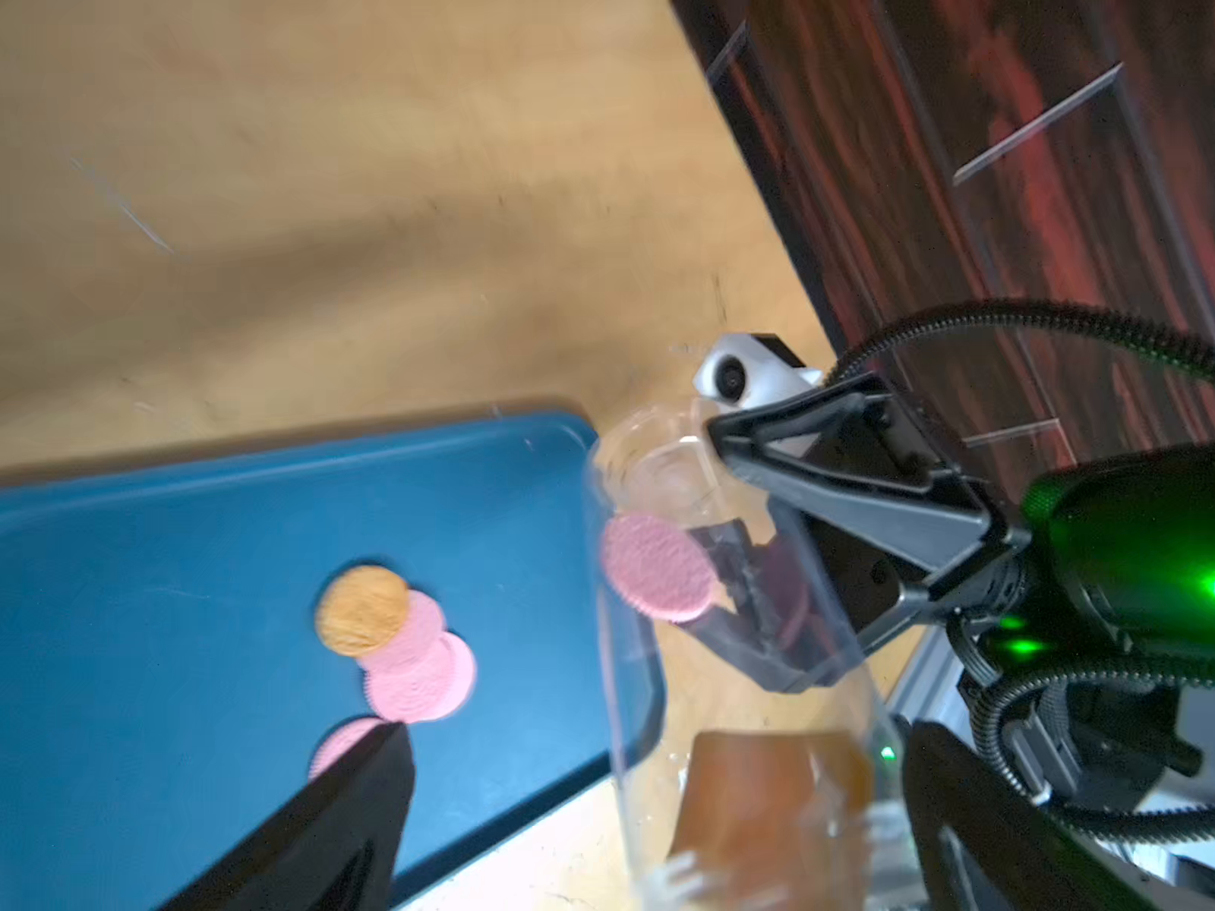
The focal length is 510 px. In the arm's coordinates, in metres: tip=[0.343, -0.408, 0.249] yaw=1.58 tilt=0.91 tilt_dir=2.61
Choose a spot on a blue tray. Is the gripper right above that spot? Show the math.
Blue tray: pixel (130, 688)
Spot straight below the gripper: (418, 661)
Gap right in the image ≈ -0.114 m
Gap up in the image ≈ -0.006 m
Image right, in the arm's axes = (cos(yaw), sin(yaw)) = (cos(1.58), sin(1.58)) = (-0.009, 1.000)
Image up, in the arm's axes = (-sin(yaw), cos(yaw)) = (-1.000, -0.009)
Move = gap right × image right + gap up × image up = -0.114 × (-0.009, 1.000) + (-0.006) × (-1.000, -0.009) = (0.007, -0.114) m
Target = tip + move = (0.343, -0.408) + (0.007, -0.114) = (0.350, -0.522) m
Length of the move = √(0.007² + (-0.114)²) = 0.114 m
Lined up (within 0.02 m)? 0.114 ≥ 0.02, so no
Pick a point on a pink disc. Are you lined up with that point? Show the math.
Pink disc: pixel (409, 647)
Spot straight below the gripper: (418, 661)
Gap right in the image ≈ -0.005 m
Gap up in the image ≈ 0.007 m
Image right, in the arm's axes = (cos(yaw), sin(yaw)) = (cos(1.58), sin(1.58)) = (-0.009, 1.000)
Image up, in the arm's axes = (-sin(yaw), cos(yaw)) = (-1.000, -0.009)
Move = gap right × image right + gap up × image up = -0.005 × (-0.009, 1.000) + 0.007 × (-1.000, -0.009) = (-0.007, -0.005) m
Target = tip + move = (0.343, -0.408) + (-0.007, -0.005) = (0.336, -0.413) m
Length of the move = √((-0.007)² + (-0.005)²) = 0.009 m
Lined up (within 0.02 m)? 0.009 < 0.02, so yes
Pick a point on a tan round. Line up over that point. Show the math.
Tan round: pixel (364, 602)
Spot straight below the gripper: (418, 661)
Gap right in the image ≈ -0.030 m
Gap up in the image ≈ 0.028 m
Image right, in the arm's axes = (cos(yaw), sin(yaw)) = (cos(1.58), sin(1.58)) = (-0.009, 1.000)
Image up, in the arm's axes = (-sin(yaw), cos(yaw)) = (-1.000, -0.009)
Move = gap right × image right + gap up × image up = -0.030 × (-0.009, 1.000) + 0.028 × (-1.000, -0.009) = (-0.028, -0.030) m
Target = tip + move = (0.343, -0.408) + (-0.028, -0.030) = (0.315, -0.438) m
Length of the move = √((-0.028)² + (-0.030)²) = 0.041 m
Already lined up (within 0.02 m)? 0.041 ≥ 0.02, so no
